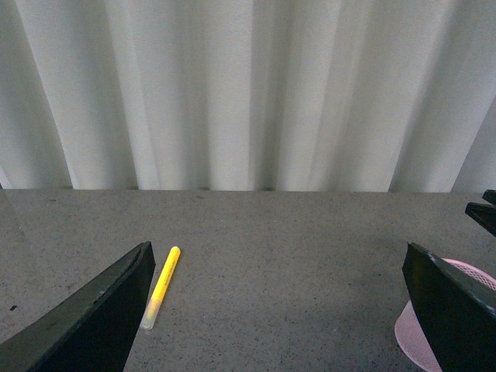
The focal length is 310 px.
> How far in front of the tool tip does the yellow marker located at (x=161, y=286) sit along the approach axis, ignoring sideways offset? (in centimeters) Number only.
21.4
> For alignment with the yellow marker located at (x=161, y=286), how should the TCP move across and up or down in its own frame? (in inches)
left by 4.8 / down by 9.7
